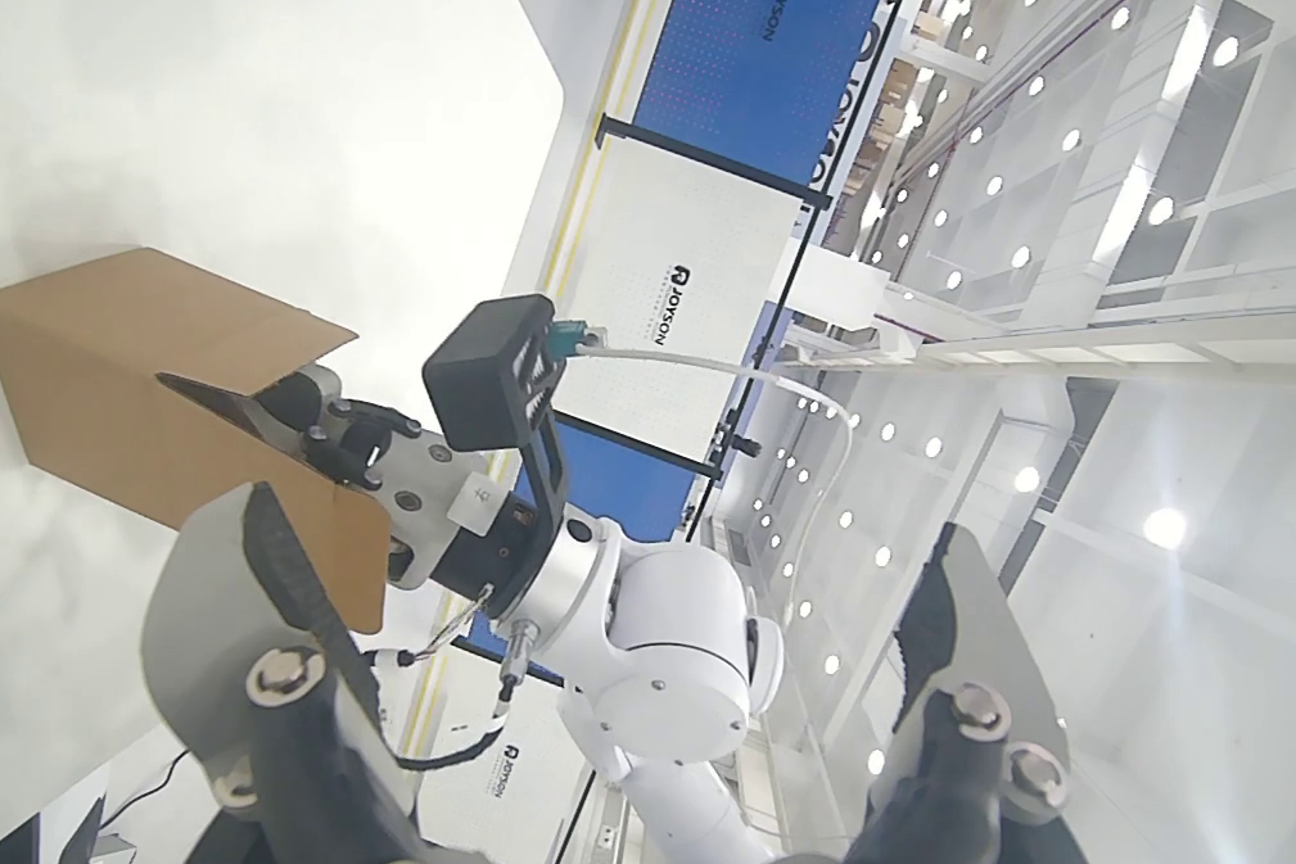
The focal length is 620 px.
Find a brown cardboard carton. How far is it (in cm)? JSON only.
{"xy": [82, 343], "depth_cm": 20.8}
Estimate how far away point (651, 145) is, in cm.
294.9
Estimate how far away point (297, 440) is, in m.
0.258
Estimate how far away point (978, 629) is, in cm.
9.5
